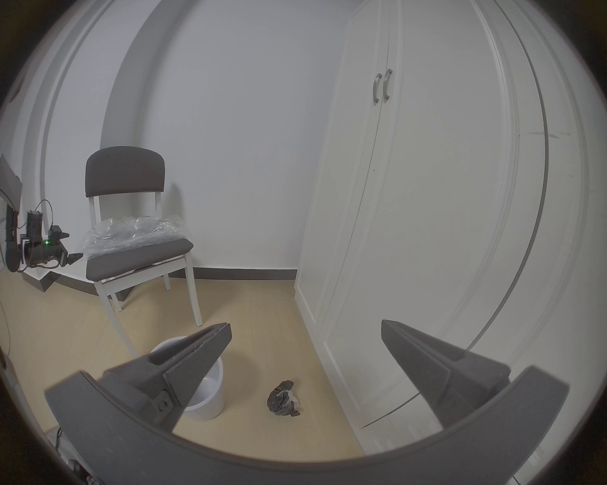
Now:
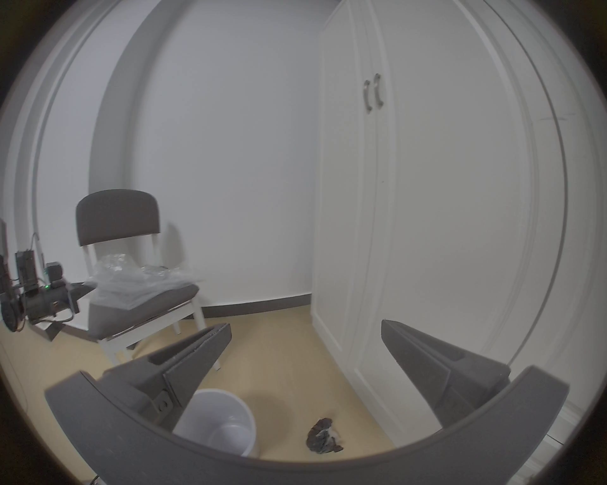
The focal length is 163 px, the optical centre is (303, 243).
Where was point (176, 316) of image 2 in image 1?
[168, 269]
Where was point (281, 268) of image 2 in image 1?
[273, 240]
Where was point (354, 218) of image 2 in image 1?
[344, 201]
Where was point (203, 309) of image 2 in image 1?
[194, 269]
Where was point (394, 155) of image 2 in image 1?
[388, 148]
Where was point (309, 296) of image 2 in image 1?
[295, 272]
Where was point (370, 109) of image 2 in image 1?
[376, 101]
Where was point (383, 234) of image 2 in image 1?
[365, 219]
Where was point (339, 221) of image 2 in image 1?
[331, 202]
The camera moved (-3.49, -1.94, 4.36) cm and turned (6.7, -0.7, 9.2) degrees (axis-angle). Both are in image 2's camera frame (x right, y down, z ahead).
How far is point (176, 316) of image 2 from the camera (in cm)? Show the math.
In image 1: (168, 269)
Lens distortion: too large to triangulate
Depth ≈ 42.3 cm
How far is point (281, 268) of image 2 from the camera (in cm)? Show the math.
In image 1: (273, 240)
Lens distortion: small
With the camera's turn undone = (273, 240) rotated by (-6.7, 0.7, -9.2) degrees = (276, 264)
Disparity in x = 276 - 281 = -5 px, too small to triangulate
Depth ≈ 101.4 cm
